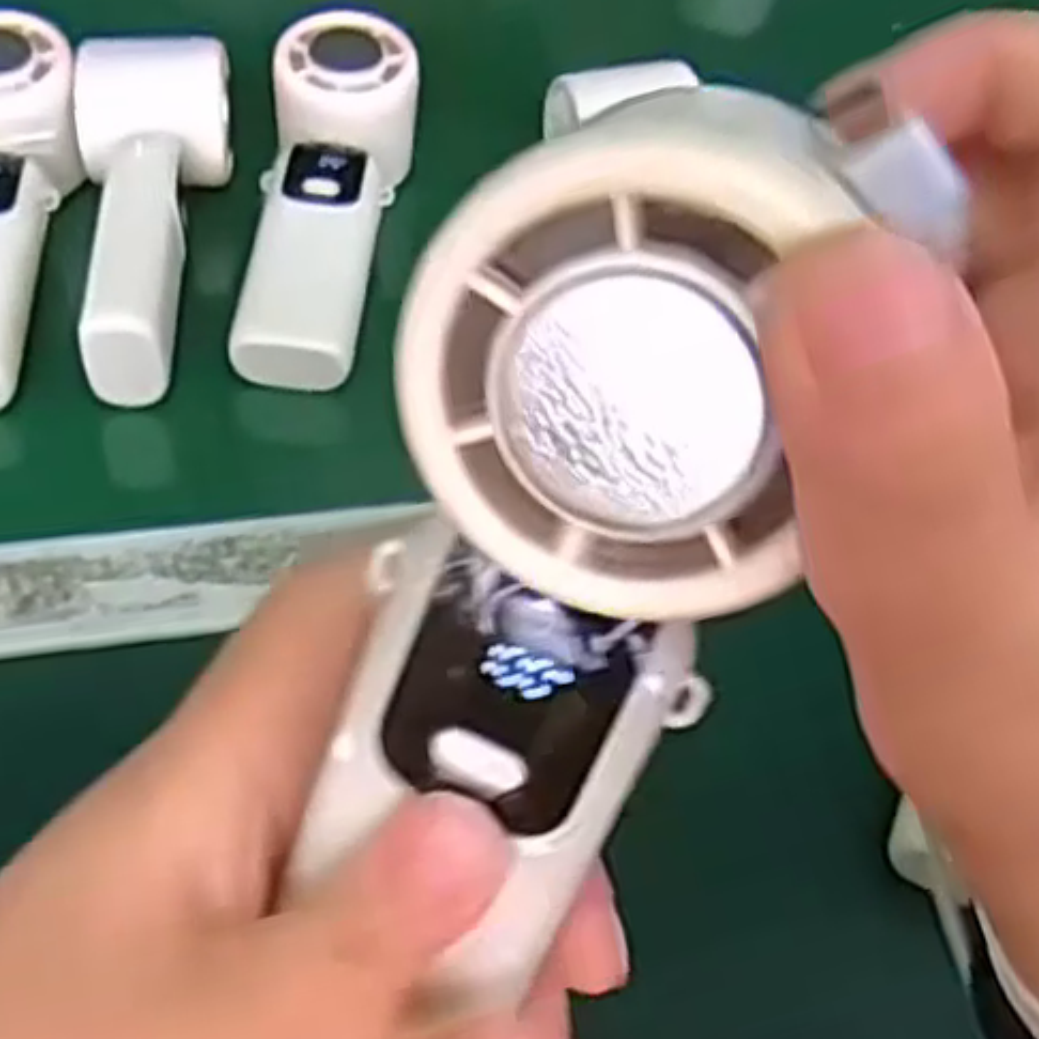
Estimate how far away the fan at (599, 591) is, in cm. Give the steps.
Opposite edges: (674, 88), (483, 1007)
True span ≈ 12.0 cm
Span in the image = √((674 − 483)² + (1007 − 88)²) = 939 px
Focal length ≈ 1370 px
Depth = focal length × true span / span in the image = 1370 × 12.0 / 939 = 17.5 cm
